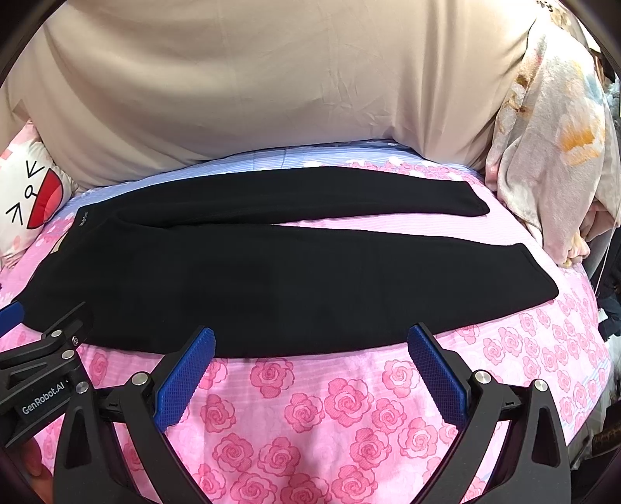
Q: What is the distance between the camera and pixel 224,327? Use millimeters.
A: 199 millimeters
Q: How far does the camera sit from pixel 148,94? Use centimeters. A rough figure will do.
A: 29 centimeters
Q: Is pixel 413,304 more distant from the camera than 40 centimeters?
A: No
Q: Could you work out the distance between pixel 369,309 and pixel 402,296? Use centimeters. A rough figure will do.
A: 4 centimeters
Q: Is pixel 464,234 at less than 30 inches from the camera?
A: Yes
